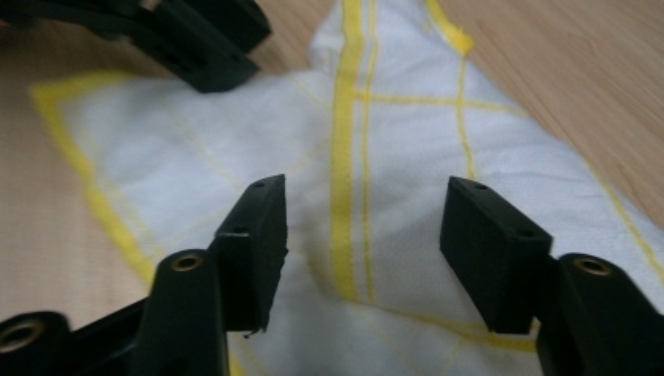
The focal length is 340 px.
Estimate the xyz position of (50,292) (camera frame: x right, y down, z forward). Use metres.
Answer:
(-0.096, 0.036, 0.115)

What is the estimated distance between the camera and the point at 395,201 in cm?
12.2

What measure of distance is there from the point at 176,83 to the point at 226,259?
4.86 inches

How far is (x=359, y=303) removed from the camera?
121mm

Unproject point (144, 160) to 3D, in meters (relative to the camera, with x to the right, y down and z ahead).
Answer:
(-0.079, -0.011, 0.143)

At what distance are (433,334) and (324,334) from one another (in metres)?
0.038

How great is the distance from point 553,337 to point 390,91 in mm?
108

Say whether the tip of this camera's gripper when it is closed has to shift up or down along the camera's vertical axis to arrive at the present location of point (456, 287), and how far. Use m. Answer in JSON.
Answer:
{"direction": "down", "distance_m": 0.021}

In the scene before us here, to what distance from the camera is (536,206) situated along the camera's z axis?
97 mm

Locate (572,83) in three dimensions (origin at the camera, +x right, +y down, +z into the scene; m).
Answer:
(0.142, -0.061, 0.199)

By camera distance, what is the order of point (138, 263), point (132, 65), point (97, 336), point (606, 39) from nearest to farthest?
point (97, 336), point (138, 263), point (132, 65), point (606, 39)

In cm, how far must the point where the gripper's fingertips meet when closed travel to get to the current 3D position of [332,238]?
1.9

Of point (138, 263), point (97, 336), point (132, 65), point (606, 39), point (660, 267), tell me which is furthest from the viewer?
point (606, 39)

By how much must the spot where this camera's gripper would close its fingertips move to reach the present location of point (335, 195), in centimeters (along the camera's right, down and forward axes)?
(-0.7, -0.4, 1.8)

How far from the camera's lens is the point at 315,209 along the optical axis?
0.130 m

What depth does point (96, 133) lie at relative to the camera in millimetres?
147

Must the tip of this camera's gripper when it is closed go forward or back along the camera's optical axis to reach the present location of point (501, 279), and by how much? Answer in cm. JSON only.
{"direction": "back", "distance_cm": 4.3}

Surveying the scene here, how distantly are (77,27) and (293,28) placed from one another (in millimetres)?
112

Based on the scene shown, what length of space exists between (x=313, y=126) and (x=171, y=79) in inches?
2.98

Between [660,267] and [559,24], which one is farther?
[559,24]

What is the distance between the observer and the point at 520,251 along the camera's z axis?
0.066m

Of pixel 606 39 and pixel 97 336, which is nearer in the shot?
pixel 97 336

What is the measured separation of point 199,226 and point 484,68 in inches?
6.91

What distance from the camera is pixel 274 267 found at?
0.278ft

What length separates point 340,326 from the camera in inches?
4.65

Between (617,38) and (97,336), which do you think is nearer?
(97,336)

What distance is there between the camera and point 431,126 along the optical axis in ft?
0.439
